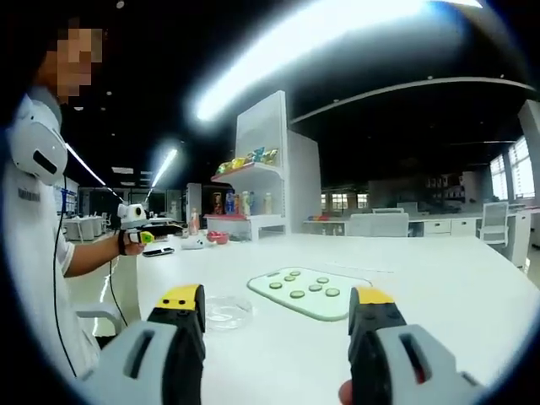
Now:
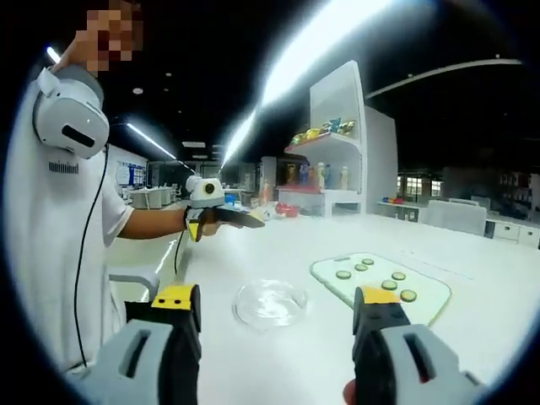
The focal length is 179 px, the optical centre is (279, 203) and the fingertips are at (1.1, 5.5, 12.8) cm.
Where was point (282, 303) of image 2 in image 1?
[229, 310]
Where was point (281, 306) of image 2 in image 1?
[228, 313]
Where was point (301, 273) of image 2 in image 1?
[240, 288]
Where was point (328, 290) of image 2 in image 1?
[266, 298]
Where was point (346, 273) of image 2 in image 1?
[277, 284]
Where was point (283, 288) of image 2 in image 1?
[227, 300]
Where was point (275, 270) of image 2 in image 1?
[216, 288]
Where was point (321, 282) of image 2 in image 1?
[258, 292]
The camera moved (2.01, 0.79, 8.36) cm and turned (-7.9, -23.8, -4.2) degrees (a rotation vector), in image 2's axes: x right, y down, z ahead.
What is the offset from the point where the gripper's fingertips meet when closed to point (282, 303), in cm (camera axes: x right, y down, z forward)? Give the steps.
In image 1: (229, 310)
Lens distortion: too large to triangulate
Depth ≈ 24.4 cm
Right of the camera ≈ 0.5 cm
Down from the camera ≈ 15.5 cm
From the fingertips = (right, down, depth) - fingertips = (0.5, 15.5, 24.4) - (1.1, 5.5, 12.8) = (-0.6, 10.0, 11.6) cm
Between the fingers? no
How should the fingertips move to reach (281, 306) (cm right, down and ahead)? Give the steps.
In image 1: (228, 313)
Lens distortion: too large to triangulate
Depth ≈ 23.6 cm
Right of the camera ≈ 0.3 cm
Down from the camera ≈ 15.6 cm
From the fingertips = (right, down, depth) - fingertips = (0.3, 15.6, 23.6) - (1.1, 5.5, 12.8) = (-0.8, 10.1, 10.8) cm
Between the fingers? no
